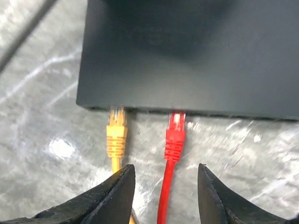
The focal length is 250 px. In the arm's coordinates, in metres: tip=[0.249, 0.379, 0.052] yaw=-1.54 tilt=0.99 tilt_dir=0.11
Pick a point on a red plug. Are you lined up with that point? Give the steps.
Red plug: pixel (175, 133)
Going straight down, the gripper lands at: (171, 171)
Gap right in the picture ≈ 0.005 m
Gap up in the picture ≈ 0.026 m
Picture right, in the arm's axes = (cos(yaw), sin(yaw)) = (cos(-1.54), sin(-1.54)) = (0.031, -1.000)
Picture up, in the arm's axes = (-sin(yaw), cos(yaw)) = (1.000, 0.031)
Move = gap right × picture right + gap up × picture up = 0.005 × (0.031, -1.000) + 0.026 × (1.000, 0.031) = (0.026, -0.004) m
New position = tip + move = (0.249, 0.379) + (0.026, -0.004) = (0.275, 0.375) m
Length of the move = √(0.026² + (-0.004)²) = 0.026 m
Lined up (within 0.02 m)? 0.026 ≥ 0.02, so no
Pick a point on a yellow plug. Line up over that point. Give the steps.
Yellow plug: pixel (116, 126)
Going straight down, the gripper lands at: (171, 171)
Gap right in the picture ≈ -0.038 m
Gap up in the picture ≈ 0.031 m
Picture right, in the arm's axes = (cos(yaw), sin(yaw)) = (cos(-1.54), sin(-1.54)) = (0.031, -1.000)
Picture up, in the arm's axes = (-sin(yaw), cos(yaw)) = (1.000, 0.031)
Move = gap right × picture right + gap up × picture up = -0.038 × (0.031, -1.000) + 0.031 × (1.000, 0.031) = (0.030, 0.039) m
New position = tip + move = (0.249, 0.379) + (0.030, 0.039) = (0.279, 0.418) m
Length of the move = √(0.030² + 0.039²) = 0.049 m
Lined up to begin with (within 0.02 m)? 0.049 ≥ 0.02, so no
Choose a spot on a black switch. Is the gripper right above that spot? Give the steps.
Black switch: pixel (201, 47)
Going straight down, the gripper lands at: (171, 171)
Gap right in the picture ≈ 0.023 m
Gap up in the picture ≈ 0.082 m
Picture right, in the arm's axes = (cos(yaw), sin(yaw)) = (cos(-1.54), sin(-1.54)) = (0.031, -1.000)
Picture up, in the arm's axes = (-sin(yaw), cos(yaw)) = (1.000, 0.031)
Move = gap right × picture right + gap up × picture up = 0.023 × (0.031, -1.000) + 0.082 × (1.000, 0.031) = (0.083, -0.020) m
New position = tip + move = (0.249, 0.379) + (0.083, -0.020) = (0.332, 0.359) m
Length of the move = √(0.083² + (-0.020)²) = 0.085 m
Lined up (within 0.02 m)? 0.085 ≥ 0.02, so no
